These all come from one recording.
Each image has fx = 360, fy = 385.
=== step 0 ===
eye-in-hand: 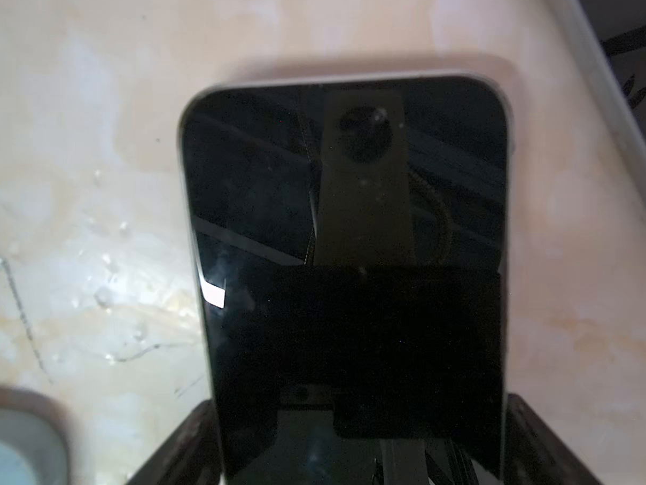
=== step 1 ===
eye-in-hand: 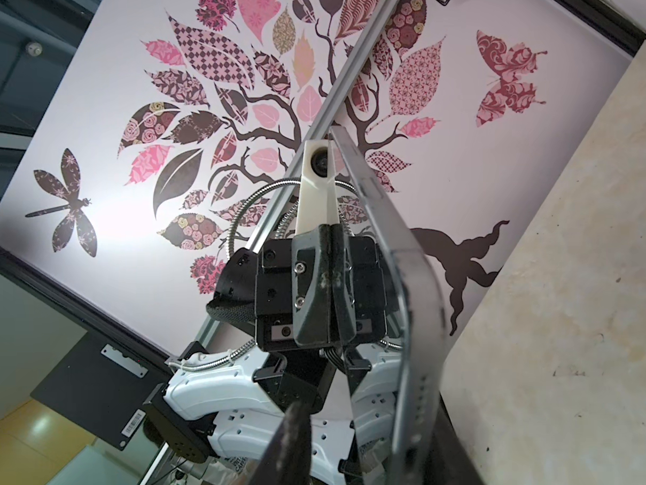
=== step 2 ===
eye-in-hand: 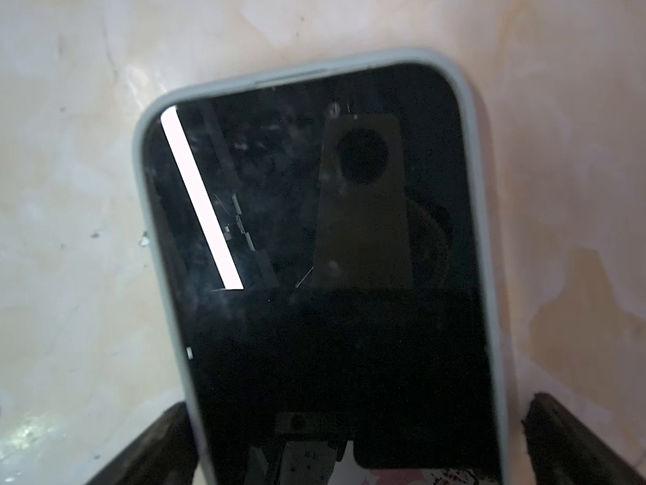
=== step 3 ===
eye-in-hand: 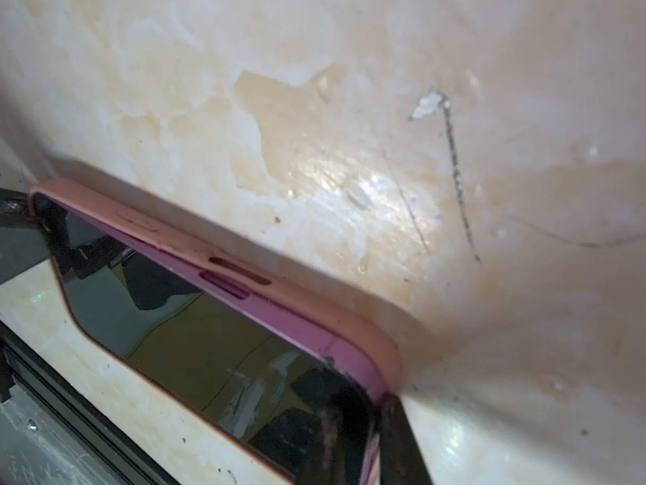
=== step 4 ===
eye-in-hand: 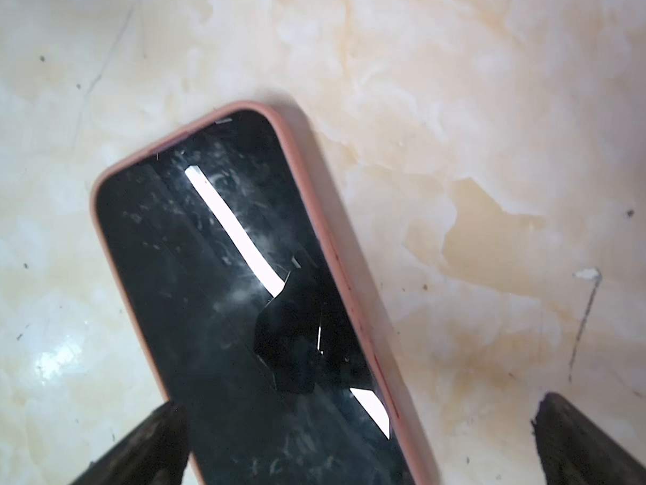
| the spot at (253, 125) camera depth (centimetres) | 11.4 |
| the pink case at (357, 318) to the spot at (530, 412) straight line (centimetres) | 6.5 |
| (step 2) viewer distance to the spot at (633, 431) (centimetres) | 9.4 |
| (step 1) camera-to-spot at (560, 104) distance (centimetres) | 65.9 |
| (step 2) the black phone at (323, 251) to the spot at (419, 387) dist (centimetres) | 3.8 |
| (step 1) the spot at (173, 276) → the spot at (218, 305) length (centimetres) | 51.4 |
